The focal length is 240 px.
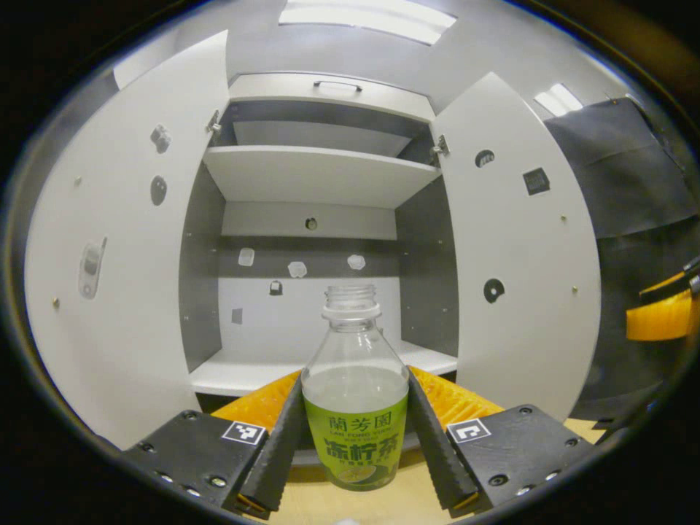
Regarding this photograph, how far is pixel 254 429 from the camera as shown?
6.7cm

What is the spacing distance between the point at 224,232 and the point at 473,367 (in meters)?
0.627

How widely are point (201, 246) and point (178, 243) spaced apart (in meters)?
0.136

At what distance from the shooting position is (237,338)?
1.592 ft

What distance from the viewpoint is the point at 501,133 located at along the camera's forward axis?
9.89 inches

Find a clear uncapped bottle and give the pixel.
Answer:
[354, 343]

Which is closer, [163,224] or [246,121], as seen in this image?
[163,224]

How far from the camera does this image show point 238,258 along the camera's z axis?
517 mm

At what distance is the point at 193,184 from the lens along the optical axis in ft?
1.001

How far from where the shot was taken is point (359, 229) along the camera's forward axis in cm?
62.4

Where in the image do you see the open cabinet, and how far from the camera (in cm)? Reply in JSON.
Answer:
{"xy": [316, 175], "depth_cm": 45.4}

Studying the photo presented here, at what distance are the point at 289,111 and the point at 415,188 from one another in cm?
35.6

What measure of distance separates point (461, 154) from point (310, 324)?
0.535m

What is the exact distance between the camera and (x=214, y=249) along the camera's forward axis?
18.27 inches

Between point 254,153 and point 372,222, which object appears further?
point 372,222

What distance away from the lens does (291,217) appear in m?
0.574

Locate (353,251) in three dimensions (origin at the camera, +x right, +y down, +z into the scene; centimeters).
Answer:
(0.8, -3.1, 60.7)

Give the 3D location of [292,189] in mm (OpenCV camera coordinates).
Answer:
(-137, -194, 513)

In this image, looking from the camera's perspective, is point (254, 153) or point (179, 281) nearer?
point (179, 281)
